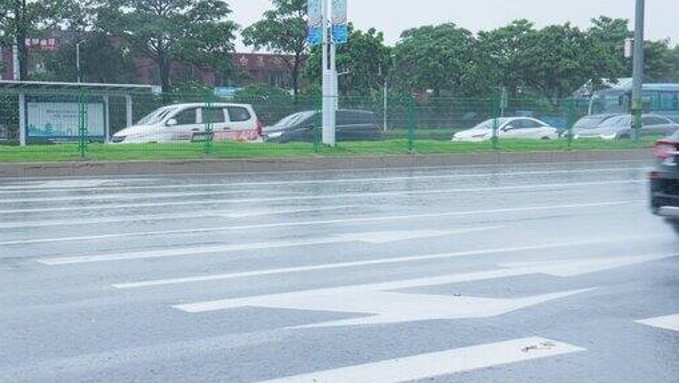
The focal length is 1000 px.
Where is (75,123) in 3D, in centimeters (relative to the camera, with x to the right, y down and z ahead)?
(-676, -174, 2542)

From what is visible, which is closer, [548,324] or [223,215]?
[548,324]

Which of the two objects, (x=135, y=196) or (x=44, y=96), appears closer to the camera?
(x=135, y=196)

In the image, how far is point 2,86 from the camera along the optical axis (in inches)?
1355

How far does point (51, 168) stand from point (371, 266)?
1316 cm

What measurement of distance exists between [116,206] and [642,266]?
275 inches

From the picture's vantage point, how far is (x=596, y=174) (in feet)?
67.7

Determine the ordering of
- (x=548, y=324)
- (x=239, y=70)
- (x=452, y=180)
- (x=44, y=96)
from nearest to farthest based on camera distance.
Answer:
(x=548, y=324), (x=452, y=180), (x=44, y=96), (x=239, y=70)

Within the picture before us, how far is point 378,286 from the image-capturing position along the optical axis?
6995 millimetres

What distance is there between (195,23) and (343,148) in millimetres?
30174

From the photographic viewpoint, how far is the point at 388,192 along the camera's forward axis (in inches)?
599

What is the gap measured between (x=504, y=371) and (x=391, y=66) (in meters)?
53.8

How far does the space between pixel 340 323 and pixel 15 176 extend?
14470 millimetres

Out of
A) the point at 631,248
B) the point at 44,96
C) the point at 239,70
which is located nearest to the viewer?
the point at 631,248

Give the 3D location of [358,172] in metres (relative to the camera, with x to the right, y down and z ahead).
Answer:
(0.39, -0.40, 21.33)

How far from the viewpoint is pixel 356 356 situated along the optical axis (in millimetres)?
5013

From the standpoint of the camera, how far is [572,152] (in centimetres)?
2789

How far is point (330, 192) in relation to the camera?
49.7ft

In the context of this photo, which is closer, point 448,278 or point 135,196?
point 448,278

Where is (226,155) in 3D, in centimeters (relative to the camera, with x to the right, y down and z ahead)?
(-256, -81, 2255)

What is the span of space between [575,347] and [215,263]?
3461mm

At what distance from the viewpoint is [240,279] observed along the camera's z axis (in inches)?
284

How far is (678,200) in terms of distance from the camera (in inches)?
378
